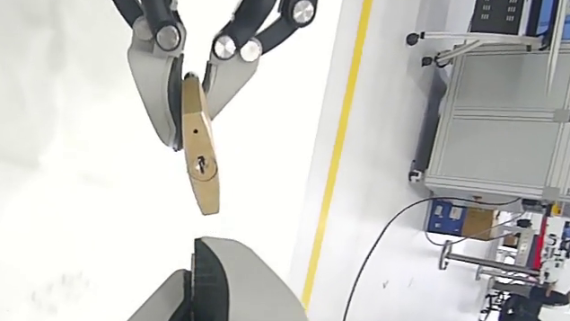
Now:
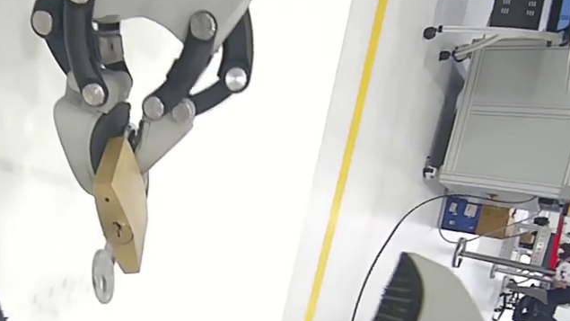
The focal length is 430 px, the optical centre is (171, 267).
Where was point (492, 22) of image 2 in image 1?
[472, 28]
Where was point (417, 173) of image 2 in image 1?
[403, 176]
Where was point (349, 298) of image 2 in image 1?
[340, 300]
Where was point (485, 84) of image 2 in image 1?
[467, 88]
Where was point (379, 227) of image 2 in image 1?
[367, 230]
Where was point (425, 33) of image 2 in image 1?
[408, 39]
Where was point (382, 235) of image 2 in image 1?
[370, 238]
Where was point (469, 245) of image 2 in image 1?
[454, 248]
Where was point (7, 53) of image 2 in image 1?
[4, 42]
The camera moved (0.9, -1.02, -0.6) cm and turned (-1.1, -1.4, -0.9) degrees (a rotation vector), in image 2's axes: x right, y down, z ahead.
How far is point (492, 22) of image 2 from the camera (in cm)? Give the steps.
In image 1: (472, 28)
Lens distortion: too large to triangulate
Depth by eye ≈ 224.7 cm
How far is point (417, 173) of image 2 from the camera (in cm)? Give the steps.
In image 1: (403, 176)
Lens distortion: small
With the camera's turn undone = (403, 176) rotated by (1.1, 1.4, 0.9) degrees = (419, 170)
Disparity in y = 170 - 173 = -3 px, too small to triangulate
Depth by eye ≈ 264.8 cm
